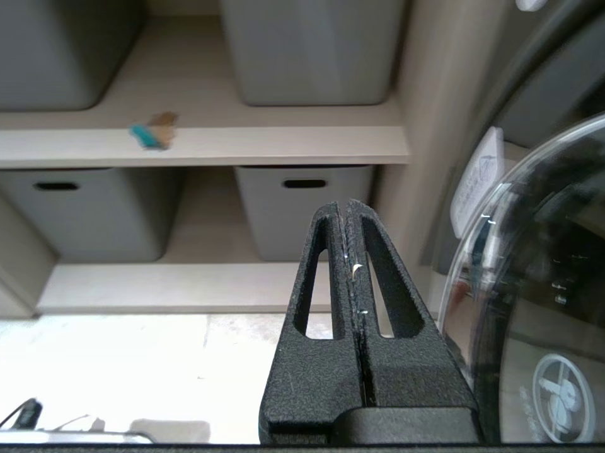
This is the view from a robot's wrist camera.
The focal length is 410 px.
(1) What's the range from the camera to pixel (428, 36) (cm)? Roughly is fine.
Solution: Depth: 45 cm.
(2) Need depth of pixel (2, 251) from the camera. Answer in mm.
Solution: It's roughly 773 mm from the lens.
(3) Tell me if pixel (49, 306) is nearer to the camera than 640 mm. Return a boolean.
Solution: False
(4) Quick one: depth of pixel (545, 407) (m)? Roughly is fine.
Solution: It's roughly 0.25 m from the lens.
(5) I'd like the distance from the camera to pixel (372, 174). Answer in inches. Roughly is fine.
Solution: Roughly 29 in.
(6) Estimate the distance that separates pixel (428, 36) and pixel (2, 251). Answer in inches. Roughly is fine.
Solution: Best guess: 32 in.
